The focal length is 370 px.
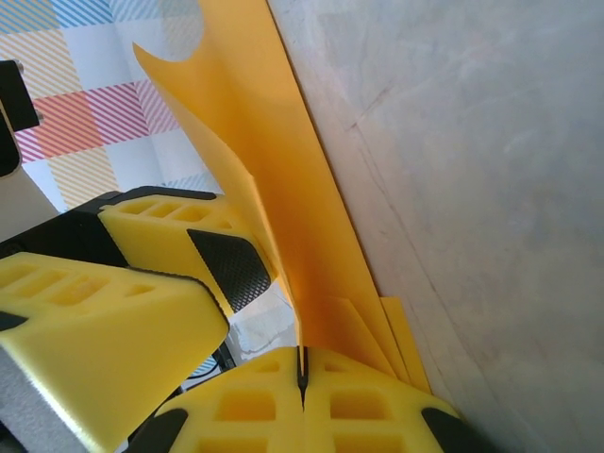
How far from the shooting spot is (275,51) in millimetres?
80

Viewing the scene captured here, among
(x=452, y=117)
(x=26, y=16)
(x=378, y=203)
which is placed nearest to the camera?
(x=452, y=117)

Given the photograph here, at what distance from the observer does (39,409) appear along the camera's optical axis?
0.075 meters

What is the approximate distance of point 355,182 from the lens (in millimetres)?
69

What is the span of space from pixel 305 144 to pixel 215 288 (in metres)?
0.055

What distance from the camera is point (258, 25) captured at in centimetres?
8.2

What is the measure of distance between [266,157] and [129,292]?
46 mm

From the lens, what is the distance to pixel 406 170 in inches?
2.16

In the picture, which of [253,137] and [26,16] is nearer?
[253,137]

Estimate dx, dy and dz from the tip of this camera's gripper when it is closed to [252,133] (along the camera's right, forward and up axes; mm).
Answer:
(-13, 6, 60)

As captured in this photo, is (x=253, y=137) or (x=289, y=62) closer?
(x=289, y=62)

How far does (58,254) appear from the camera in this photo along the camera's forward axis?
127 millimetres

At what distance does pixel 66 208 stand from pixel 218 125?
1.987 ft

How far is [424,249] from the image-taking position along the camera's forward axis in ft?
0.188

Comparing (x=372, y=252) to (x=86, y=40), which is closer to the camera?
(x=372, y=252)

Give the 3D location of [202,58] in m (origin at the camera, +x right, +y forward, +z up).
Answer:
(-0.029, 0.111, 0.051)

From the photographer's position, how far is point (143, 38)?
0.953 ft

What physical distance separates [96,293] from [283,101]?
2.31 inches

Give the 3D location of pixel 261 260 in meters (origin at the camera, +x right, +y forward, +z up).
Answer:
(-0.009, 0.098, -0.009)

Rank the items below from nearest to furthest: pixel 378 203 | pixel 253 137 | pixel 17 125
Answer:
pixel 378 203
pixel 253 137
pixel 17 125

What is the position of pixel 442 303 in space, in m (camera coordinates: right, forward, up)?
(0.022, 0.057, -0.012)

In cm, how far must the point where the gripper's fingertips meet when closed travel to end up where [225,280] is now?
3.4

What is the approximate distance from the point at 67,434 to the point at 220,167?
7.3cm

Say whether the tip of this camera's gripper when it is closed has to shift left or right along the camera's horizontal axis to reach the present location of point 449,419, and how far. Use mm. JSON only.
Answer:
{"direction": "right", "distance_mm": 23}

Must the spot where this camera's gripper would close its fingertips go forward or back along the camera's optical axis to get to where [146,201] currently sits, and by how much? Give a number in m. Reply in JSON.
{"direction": "forward", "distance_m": 0.037}

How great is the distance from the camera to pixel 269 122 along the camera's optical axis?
0.297ft
